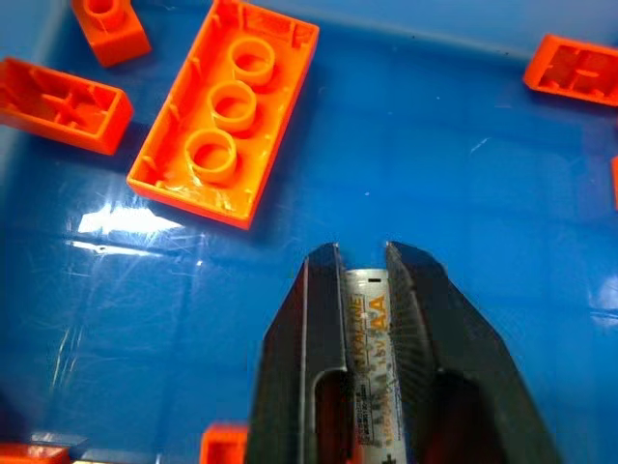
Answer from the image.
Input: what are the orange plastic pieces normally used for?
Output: they're toy bricks that click together to build things.
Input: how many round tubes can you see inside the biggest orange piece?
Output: three
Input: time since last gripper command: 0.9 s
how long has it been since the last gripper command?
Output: it's been 0.9 s since the last gripper command.
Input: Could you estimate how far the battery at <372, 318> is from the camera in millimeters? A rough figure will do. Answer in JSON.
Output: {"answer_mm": 92}
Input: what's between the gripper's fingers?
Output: an aa battery
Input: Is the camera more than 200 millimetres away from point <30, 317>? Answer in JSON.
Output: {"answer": false}
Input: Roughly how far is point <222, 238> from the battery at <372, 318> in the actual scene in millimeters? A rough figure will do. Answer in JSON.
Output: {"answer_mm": 48}
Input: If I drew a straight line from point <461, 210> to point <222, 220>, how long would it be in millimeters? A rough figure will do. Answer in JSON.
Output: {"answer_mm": 74}
